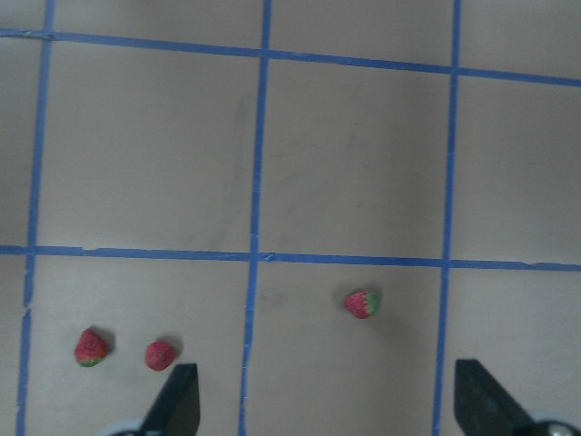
The camera is separated from the spot at pixel <341, 337> by 20 inches.
The camera sees the spot at pixel <512, 16> at a depth of 21 inches.
Measured from the camera, the spot at pixel <305, 64> is 20 inches away.
